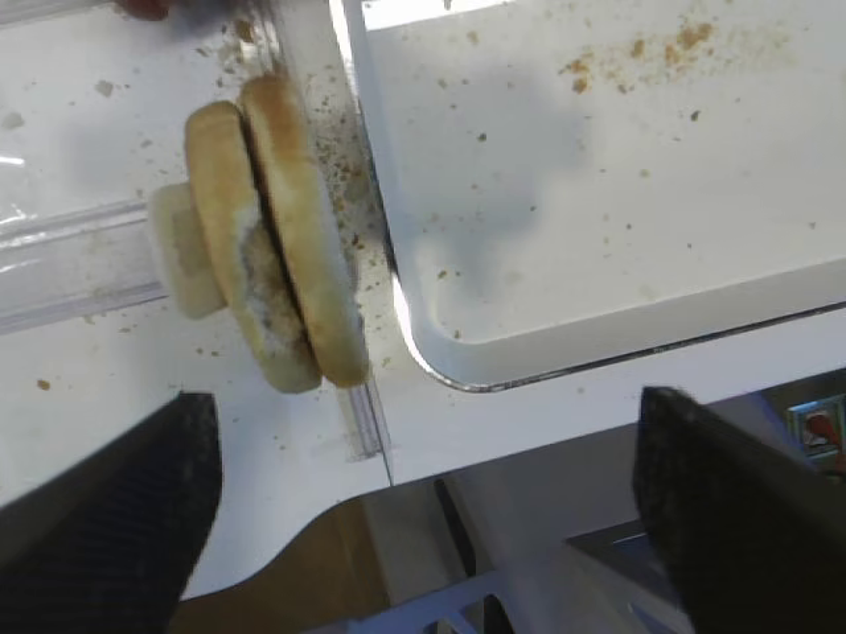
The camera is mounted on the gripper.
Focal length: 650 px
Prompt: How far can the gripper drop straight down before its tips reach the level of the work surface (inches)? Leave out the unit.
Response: 5.2

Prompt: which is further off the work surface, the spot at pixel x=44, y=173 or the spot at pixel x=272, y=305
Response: spot at pixel x=272, y=305

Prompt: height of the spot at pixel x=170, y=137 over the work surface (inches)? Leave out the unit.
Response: 0.0

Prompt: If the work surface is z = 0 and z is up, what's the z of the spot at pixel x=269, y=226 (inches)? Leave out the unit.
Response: 3.4

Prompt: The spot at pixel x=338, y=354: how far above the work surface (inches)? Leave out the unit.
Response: 3.3

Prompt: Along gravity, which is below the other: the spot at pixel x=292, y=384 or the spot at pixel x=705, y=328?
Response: spot at pixel x=705, y=328

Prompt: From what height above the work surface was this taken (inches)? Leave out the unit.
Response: 9.6

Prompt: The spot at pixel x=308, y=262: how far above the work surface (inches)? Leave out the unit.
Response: 3.6

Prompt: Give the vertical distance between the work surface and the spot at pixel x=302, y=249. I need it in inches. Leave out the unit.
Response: 3.6

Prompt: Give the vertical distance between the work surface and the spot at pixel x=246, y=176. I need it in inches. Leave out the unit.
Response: 3.4

